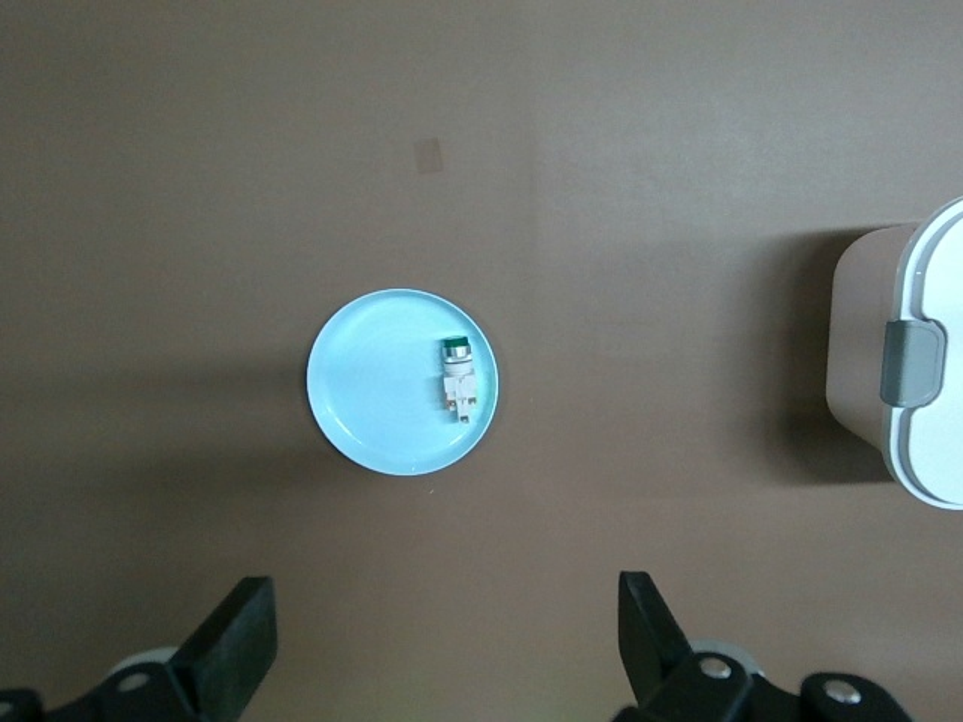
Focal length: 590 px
What vertical correction in the tool frame aligns the tool tip with the box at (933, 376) (centimetres)?
up 3.2

How far is the blue plate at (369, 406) from my fingertips (centimetres)? Number only.
43.4

how far do the fingers have to go forward to get to the box
Use centimetres. Number only.
26.2

So is the box left of the fingers, or right of them?
right

